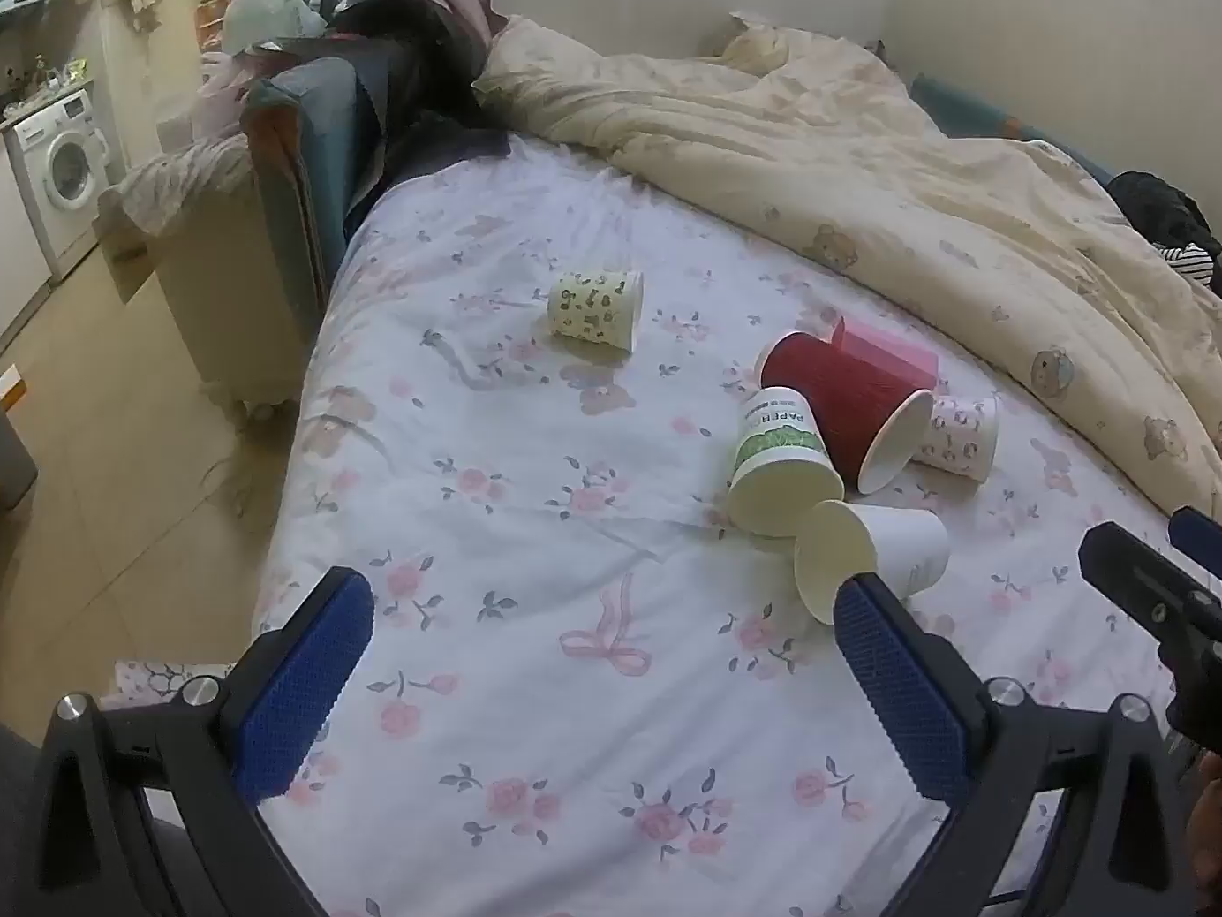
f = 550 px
Okay, the yellow-green patterned cup at (597, 306) versus the plain white cup at (878, 555): which one's closer to the camera? Answer: The plain white cup.
Edge to edge, how wide is the yellow-green patterned cup at (597, 306)? A rough figure will do. Answer: ~8 centimetres.
What's the spatial distance between the yellow-green patterned cup at (597, 306) and the green-printed cup at (780, 460)? A rough figure will do. Answer: ~19 centimetres.
What is the depth value of the large red cup at (856, 394)? A rough figure will do. Answer: ~34 centimetres.
What is the true 3D distance from the large red cup at (856, 394) to the plain white cup at (878, 555)? A rough figure will do. Answer: ~14 centimetres.
Which one is less deep in the scene, the pink-patterned cup at (961, 429) or the green-printed cup at (780, 460)? Answer: The green-printed cup.
